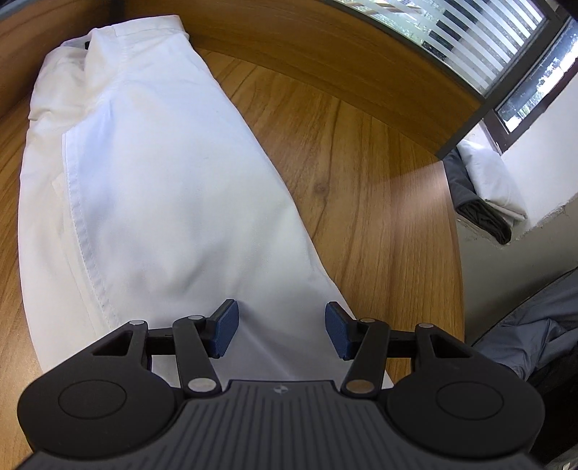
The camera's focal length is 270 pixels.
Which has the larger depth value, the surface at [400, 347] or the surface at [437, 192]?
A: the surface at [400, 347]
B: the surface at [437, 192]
B
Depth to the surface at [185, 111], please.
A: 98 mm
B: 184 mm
B
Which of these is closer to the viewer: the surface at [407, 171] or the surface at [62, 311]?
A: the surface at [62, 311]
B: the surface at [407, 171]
A
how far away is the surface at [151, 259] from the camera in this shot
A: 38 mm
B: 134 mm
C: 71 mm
B
